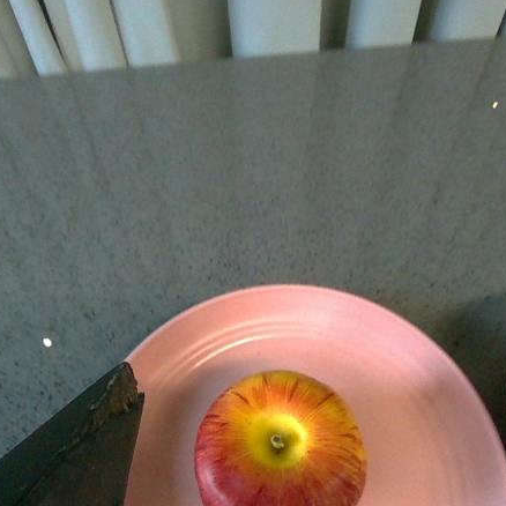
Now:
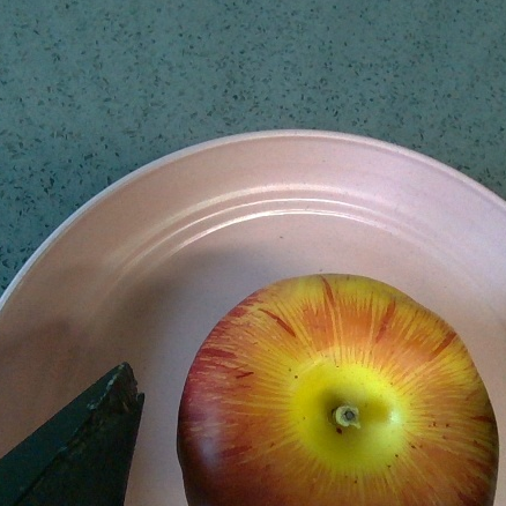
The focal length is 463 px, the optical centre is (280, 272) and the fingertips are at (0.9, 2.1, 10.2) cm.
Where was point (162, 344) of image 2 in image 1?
[185, 427]
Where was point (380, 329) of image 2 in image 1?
[290, 395]
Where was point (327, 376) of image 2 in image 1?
[266, 421]
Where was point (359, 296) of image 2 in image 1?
[280, 379]
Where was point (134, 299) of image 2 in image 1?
[168, 402]
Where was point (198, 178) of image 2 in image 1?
[202, 324]
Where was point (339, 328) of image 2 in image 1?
[270, 397]
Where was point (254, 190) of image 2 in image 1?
[239, 325]
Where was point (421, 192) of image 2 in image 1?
[345, 314]
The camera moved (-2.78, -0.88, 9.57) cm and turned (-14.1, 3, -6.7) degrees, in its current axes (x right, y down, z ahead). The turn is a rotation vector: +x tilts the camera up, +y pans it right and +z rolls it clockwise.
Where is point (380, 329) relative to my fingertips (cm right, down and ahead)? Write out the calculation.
In image 1: (290, 395)
Lens distortion: small
Corrected for the turn = (290, 395) rotated by (14.1, -3, 6.7) degrees = (258, 277)
Shift in x = 258 - 380 = -122 px
Pixels from centre = 258 - 280 = -22 px
Depth = (focal length × move right - pixels from centre × move ahead) / shift = (463 × (-2.78) - (-22) × 9.57) / (-122) = (-1287.14 - (-210.54)) / (-122) = -1076.6 / (-122) = 8.8 cm
Right of the camera = (x - centre x) × depth / focal length = (380 - 280) × 8.8 / 463 = 1.9 cm
Down from the camera = (y - centre y) × depth / focal length = (329 - 272) × 8.8 / 463 = 1.1 cm
Offset = (right, down, depth) - fingertips = (1.9, 1.1, 8.8) - (0.9, 2.1, 10.2) = (1.0, -1.0, -1.4) cm
Between the fingers? maybe
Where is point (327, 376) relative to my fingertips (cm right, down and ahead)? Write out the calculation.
In image 1: (266, 421)
Lens distortion: small
Corrected for the turn = (266, 421) rotated by (14.1, -3, 6.7) degrees = (233, 299)
Shift in x = 233 - 327 = -94 px
Pixels from centre = 233 - 280 = -47 px
Depth = (focal length × move right - pixels from centre × move ahead) / shift = (463 × (-2.78) - (-47) × 9.57) / (-94) = (-1287.14 - (-449.79)) / (-94) = -837.35 / (-94) = 8.9 cm
Right of the camera = (x - centre x) × depth / focal length = (327 - 280) × 8.9 / 463 = 0.9 cm
Down from the camera = (y - centre y) × depth / focal length = (376 - 272) × 8.9 / 463 = 2.0 cm
Offset = (right, down, depth) - fingertips = (0.9, 2.0, 8.9) - (0.9, 2.1, 10.2) = (0.0, -0.1, -1.3) cm
Between the fingers? yes
